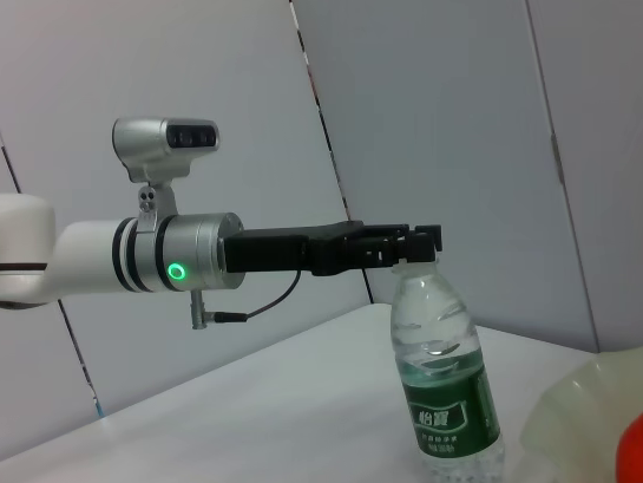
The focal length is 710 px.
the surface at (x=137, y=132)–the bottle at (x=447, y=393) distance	27.9 centimetres
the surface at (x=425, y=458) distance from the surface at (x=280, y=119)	56.3 centimetres
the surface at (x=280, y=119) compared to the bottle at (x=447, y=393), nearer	the bottle at (x=447, y=393)
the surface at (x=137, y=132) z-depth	50.3 centimetres
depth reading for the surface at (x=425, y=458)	50.8 centimetres
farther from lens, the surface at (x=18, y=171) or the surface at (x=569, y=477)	the surface at (x=18, y=171)
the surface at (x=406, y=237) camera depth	47.1 centimetres
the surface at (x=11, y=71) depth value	81.0 centimetres
